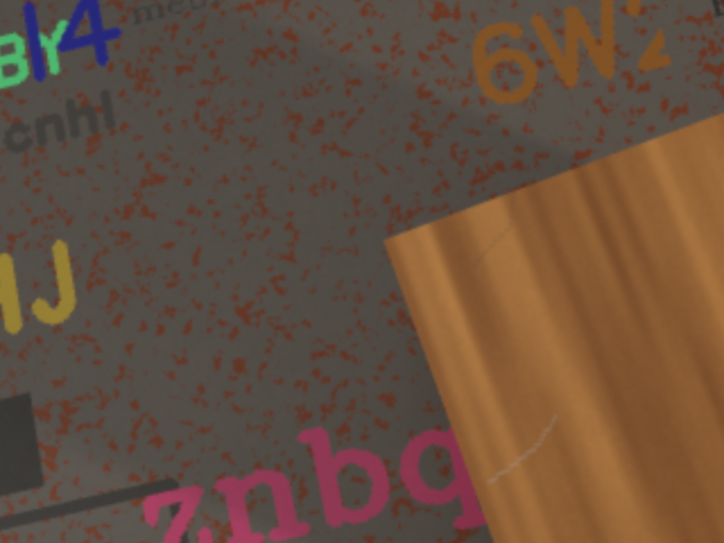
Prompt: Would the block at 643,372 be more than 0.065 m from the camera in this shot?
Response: yes

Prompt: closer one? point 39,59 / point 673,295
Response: point 673,295

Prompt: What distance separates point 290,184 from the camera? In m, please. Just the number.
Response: 0.210

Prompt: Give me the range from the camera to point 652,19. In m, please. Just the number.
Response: 0.209

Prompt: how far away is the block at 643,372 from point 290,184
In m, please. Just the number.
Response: 0.071

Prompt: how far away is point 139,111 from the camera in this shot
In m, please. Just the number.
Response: 0.217

